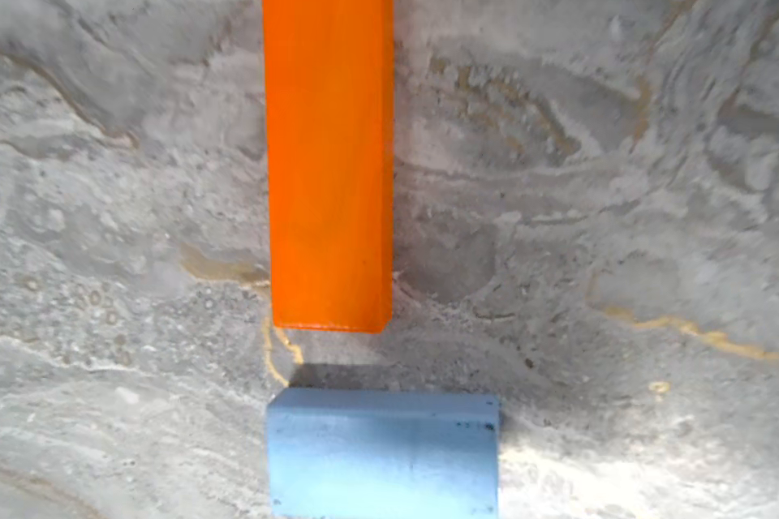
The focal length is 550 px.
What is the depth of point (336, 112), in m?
0.130
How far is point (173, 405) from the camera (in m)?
0.164
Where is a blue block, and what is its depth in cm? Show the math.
Position in the image: (373, 457)
Endpoints: (268, 453), (497, 462)
Apparent size = √((497 − 268)² + (462 − 453)²) = 229 px
Real size ≈ 6.0 cm
Distance from the camera = focal length × real size ÷ apparent size = 550 × 6.0 ÷ 229 = 14.4 cm
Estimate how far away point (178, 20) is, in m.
0.146
